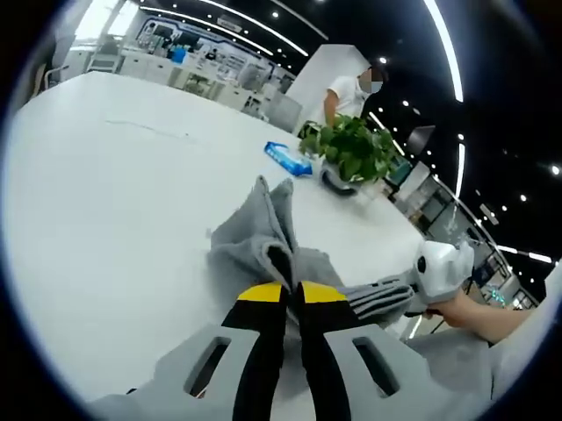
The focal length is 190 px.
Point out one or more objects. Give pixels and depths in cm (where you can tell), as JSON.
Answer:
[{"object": "blue packet", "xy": [288, 160], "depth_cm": 59.2}, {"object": "potted plant", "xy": [356, 153], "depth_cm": 58.7}, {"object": "towel", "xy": [259, 237]}]

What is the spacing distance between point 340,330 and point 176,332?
0.493ft

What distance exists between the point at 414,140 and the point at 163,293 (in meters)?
2.319

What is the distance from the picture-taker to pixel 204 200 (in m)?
0.275

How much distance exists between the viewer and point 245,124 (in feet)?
2.536

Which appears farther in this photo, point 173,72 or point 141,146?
point 173,72

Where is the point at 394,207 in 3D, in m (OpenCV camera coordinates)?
(0.955, 0.028, 1.480)

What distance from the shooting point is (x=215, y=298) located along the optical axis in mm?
169

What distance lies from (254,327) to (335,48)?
452.0cm

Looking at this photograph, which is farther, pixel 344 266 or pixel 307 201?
pixel 307 201

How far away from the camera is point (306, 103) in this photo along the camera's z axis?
10.470 ft

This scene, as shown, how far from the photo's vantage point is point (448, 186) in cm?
421.6

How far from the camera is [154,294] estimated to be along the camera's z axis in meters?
0.130

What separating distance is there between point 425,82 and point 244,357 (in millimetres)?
4244

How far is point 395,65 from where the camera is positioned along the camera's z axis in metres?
2.483

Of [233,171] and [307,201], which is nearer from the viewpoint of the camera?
[233,171]

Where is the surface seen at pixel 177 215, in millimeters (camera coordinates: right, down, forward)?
(-150, 15, 222)

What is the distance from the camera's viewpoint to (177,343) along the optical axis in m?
0.108
